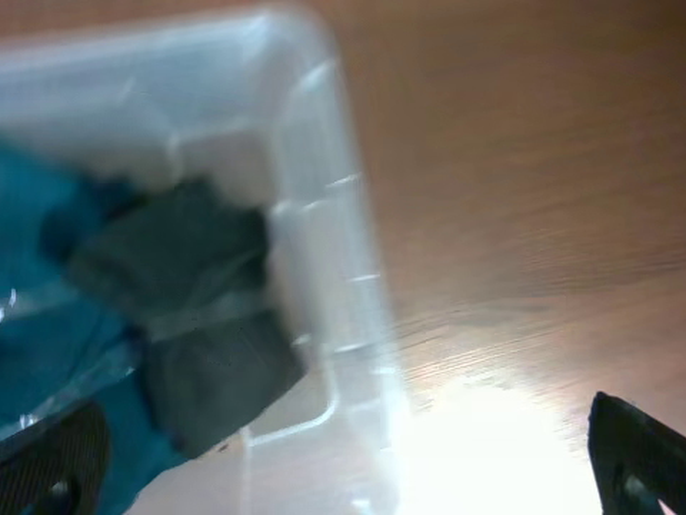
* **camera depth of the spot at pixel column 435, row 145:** 15.6 in
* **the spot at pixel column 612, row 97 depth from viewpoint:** 17.3 in
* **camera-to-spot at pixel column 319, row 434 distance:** 14.8 in
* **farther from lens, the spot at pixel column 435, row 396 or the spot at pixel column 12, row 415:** the spot at pixel column 435, row 396
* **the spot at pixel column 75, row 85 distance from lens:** 9.0 in
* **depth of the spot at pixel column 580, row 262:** 17.0 in
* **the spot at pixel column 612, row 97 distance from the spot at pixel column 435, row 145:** 7.4 in
